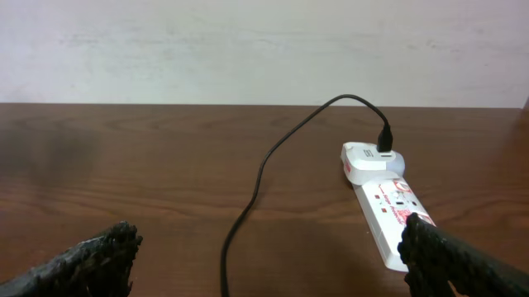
The straight-line distance between the gripper tips and the white adapter at pixel column 374, row 168 is 254 mm.
